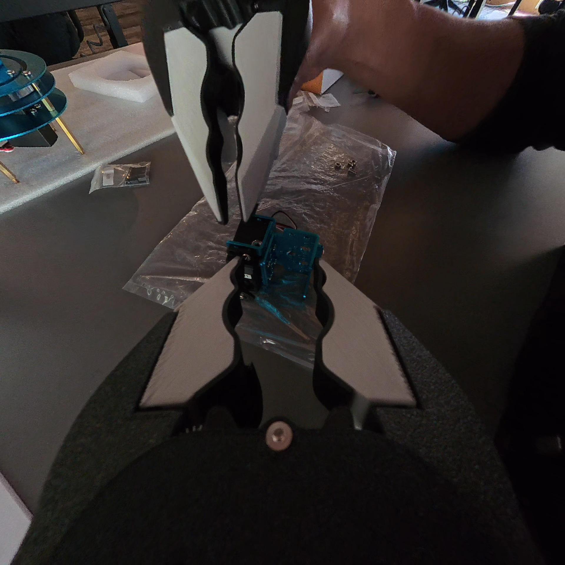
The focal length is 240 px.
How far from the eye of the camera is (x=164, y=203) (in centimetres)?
24.9

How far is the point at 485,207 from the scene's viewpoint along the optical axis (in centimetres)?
25.8

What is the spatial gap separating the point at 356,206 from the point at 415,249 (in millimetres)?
75

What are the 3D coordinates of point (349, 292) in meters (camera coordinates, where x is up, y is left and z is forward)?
(-0.004, -0.029, 0.104)

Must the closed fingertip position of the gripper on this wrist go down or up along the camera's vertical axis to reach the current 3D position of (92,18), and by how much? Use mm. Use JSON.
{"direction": "up", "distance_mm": 1928}

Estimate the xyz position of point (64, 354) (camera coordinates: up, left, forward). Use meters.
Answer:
(-0.051, 0.155, 0.169)

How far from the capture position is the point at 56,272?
0.20m

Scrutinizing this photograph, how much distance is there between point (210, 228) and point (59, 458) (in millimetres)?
202

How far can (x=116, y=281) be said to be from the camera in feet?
0.66

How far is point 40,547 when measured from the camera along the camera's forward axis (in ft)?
0.13

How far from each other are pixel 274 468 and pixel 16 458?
0.624 feet

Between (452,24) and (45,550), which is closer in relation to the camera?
(45,550)

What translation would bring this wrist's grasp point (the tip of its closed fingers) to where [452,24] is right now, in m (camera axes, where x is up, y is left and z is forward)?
(0.224, -0.157, 0.066)

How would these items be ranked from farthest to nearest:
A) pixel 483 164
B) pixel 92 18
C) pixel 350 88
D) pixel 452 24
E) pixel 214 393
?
pixel 92 18 > pixel 350 88 > pixel 483 164 > pixel 452 24 > pixel 214 393

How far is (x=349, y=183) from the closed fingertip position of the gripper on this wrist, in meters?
0.17

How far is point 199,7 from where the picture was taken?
126 mm

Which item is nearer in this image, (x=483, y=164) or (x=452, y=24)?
(x=452, y=24)

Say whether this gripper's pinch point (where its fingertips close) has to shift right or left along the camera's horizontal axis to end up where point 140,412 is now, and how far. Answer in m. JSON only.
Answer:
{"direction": "left", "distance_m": 0.036}

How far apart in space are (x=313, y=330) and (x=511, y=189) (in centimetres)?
29.6

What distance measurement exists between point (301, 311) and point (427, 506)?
0.15 m

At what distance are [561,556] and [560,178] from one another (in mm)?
377

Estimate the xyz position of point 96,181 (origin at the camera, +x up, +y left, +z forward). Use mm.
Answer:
(111, 202, 259)

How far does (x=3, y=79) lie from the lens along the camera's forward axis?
21.0cm

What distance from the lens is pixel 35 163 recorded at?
0.27 m

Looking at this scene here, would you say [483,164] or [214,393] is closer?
[214,393]

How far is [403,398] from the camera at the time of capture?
6.3cm

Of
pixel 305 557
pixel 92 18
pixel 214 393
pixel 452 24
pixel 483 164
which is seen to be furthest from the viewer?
pixel 92 18
